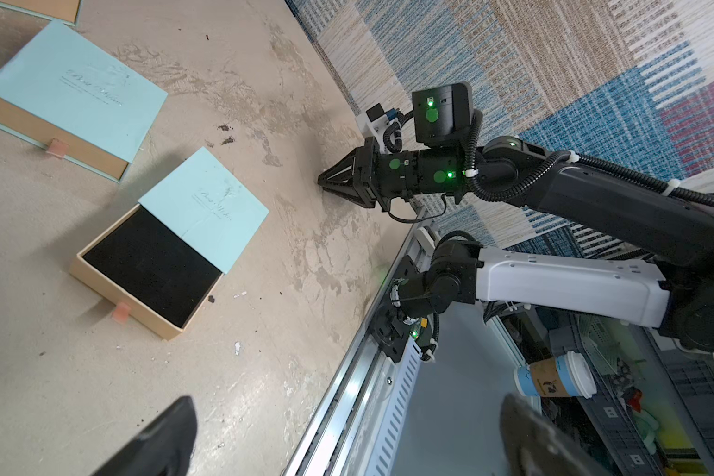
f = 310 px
| measured depth of the mint jewelry box at x=64, y=97 (m) | 0.238 |
| Fingers up or down in cam image for the mint jewelry box at x=64, y=97 | up |
| the mint jewelry box at x=64, y=97 left-right relation to gripper | left |
